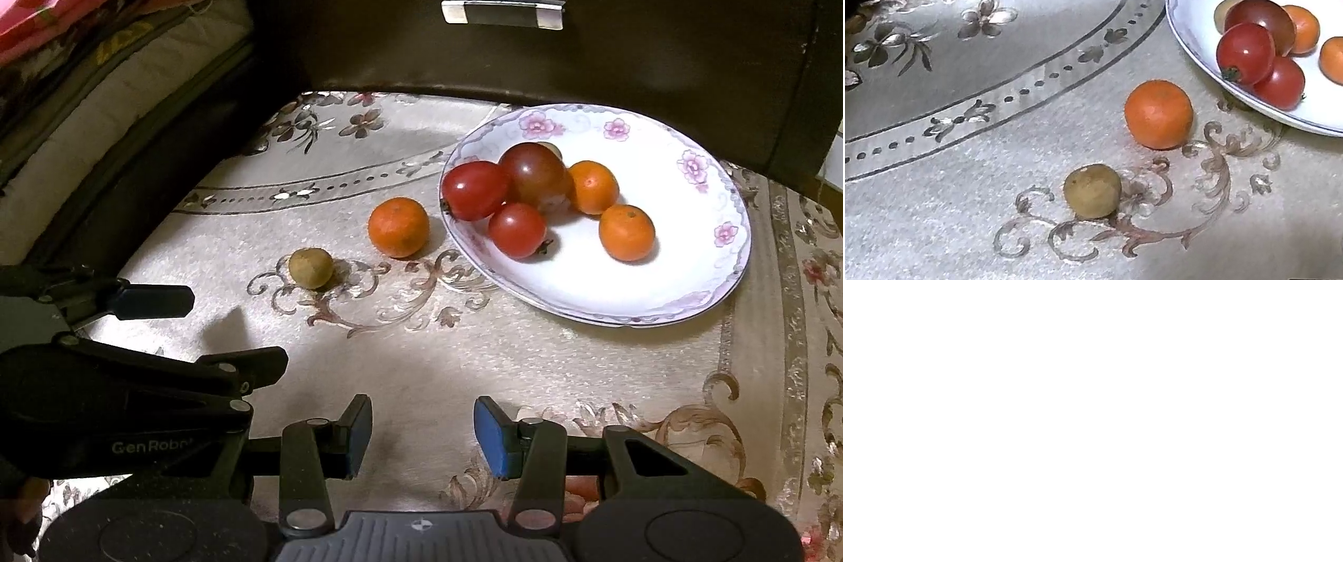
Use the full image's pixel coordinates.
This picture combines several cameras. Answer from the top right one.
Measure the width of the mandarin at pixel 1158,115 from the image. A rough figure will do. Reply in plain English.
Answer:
That'd be about 3 centimeters.
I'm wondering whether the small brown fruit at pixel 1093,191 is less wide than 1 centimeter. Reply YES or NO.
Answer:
NO
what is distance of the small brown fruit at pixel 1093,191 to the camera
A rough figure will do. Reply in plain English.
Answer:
Looks like 19 centimeters.
